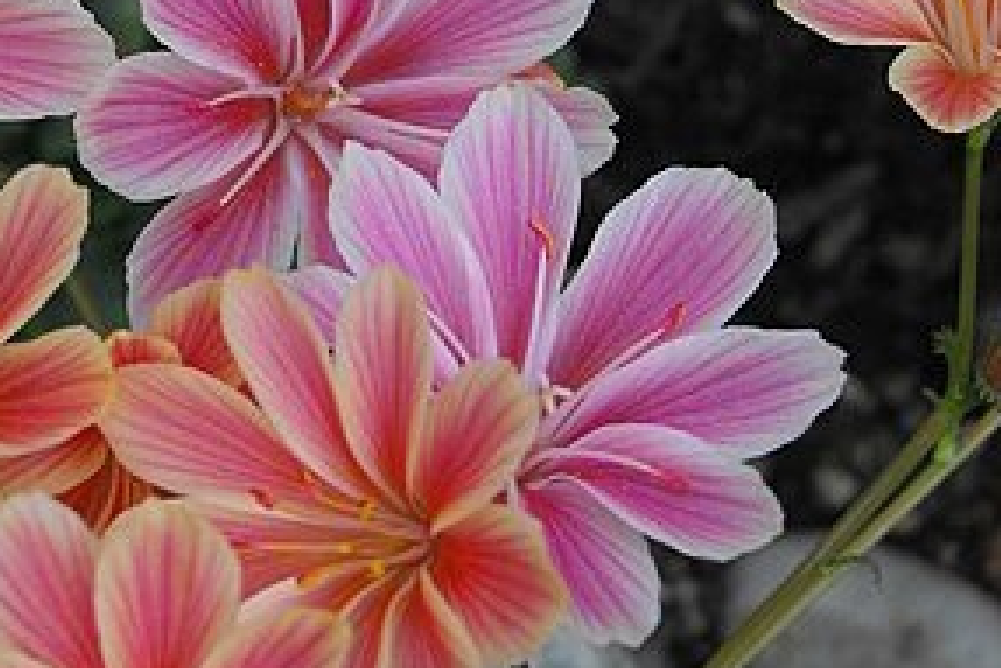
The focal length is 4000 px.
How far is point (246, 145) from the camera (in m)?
0.21
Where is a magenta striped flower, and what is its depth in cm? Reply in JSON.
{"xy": [603, 340], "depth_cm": 20.6}
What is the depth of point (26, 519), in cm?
18.8
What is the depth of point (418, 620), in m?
0.19
